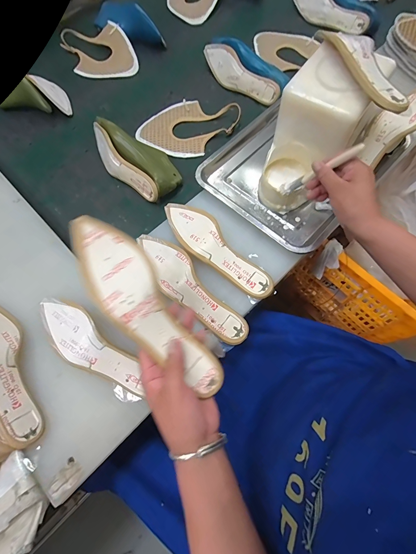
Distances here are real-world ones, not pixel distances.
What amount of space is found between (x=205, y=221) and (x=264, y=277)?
0.151 m

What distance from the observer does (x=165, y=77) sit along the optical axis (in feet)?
2.688

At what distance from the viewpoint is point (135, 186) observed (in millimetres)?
652

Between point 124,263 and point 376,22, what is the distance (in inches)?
43.10

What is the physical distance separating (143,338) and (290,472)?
228 millimetres

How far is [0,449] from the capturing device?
0.393 m

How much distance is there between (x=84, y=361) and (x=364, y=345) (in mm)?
434

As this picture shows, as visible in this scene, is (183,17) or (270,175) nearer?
(270,175)

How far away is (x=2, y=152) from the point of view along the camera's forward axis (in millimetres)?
712

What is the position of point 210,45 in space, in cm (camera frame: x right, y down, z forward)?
(0.8, -65.9, 79.8)

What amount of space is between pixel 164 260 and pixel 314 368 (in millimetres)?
302

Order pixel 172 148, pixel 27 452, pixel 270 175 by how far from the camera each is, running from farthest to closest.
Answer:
pixel 172 148 → pixel 270 175 → pixel 27 452

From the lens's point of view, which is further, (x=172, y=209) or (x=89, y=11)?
(x=89, y=11)

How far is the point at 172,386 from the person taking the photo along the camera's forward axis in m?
0.305

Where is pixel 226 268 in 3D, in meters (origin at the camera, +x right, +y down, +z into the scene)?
(0.033, -0.016, 0.502)

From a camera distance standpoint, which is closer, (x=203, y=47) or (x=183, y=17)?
(x=203, y=47)

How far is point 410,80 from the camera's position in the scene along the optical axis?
0.707 m

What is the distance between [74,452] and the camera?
417mm

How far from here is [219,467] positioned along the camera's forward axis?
0.302 meters

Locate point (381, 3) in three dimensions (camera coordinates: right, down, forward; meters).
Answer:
(0.577, -0.907, 0.931)

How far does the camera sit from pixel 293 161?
0.544 metres

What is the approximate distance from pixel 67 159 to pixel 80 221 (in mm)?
461

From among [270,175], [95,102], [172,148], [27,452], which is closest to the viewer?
[27,452]
